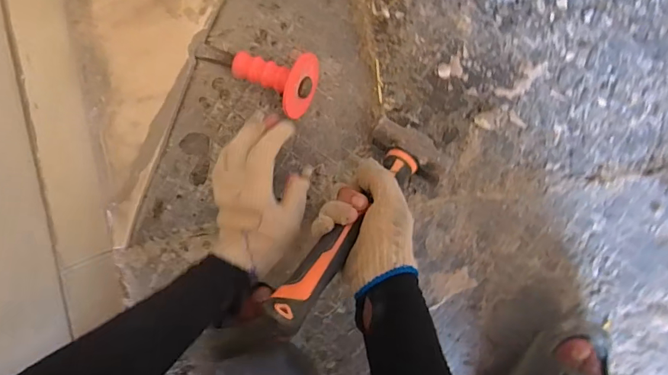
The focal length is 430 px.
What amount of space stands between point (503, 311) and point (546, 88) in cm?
28.9

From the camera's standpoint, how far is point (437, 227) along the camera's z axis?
56.2 centimetres

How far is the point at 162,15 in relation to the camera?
0.552m

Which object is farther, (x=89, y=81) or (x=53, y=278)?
(x=89, y=81)

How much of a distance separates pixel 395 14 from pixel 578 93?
24.8cm

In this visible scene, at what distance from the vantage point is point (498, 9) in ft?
1.762

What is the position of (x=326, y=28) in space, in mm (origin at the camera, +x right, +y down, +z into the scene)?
(-9, -203, 552)

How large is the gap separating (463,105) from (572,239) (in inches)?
8.68

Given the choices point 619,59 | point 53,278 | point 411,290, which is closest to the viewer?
point 411,290

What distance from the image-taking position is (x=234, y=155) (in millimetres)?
468

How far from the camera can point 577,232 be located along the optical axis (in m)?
0.551

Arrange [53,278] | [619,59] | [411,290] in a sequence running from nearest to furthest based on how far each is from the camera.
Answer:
1. [411,290]
2. [53,278]
3. [619,59]

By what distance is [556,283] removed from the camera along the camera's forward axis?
21.95 inches

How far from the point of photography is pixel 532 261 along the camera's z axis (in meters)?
0.554

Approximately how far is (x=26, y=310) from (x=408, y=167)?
42.3cm

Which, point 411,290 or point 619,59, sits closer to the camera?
point 411,290

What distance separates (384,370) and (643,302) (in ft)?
1.228

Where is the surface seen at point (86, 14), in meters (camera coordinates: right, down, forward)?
(-0.321, -0.224, 0.560)

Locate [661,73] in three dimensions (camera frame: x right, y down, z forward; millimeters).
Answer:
(400, -139, 528)

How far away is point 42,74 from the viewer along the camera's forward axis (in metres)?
0.498

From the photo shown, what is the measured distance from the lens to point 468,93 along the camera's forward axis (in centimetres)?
54.7

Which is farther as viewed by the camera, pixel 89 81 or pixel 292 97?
pixel 89 81

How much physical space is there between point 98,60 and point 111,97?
0.053 metres
